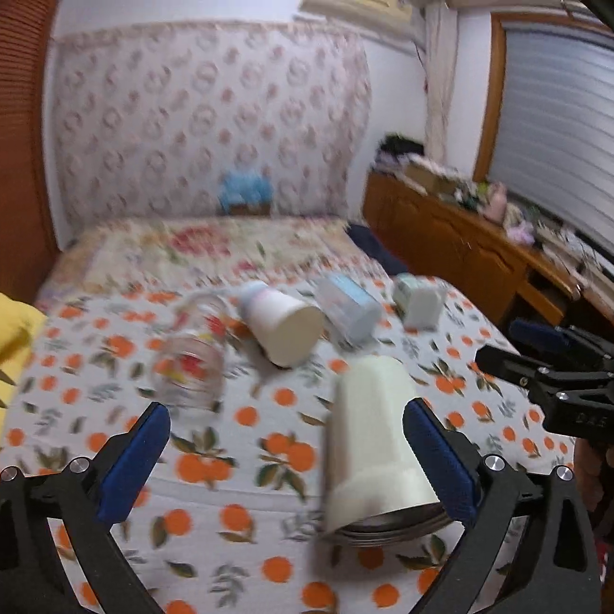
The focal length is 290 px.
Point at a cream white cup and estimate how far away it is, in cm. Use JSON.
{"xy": [283, 322], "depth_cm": 26.4}
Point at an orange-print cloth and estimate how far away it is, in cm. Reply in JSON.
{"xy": [220, 532], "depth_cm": 16.2}
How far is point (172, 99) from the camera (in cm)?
140.8
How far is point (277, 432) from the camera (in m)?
0.237
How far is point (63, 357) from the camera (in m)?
0.263
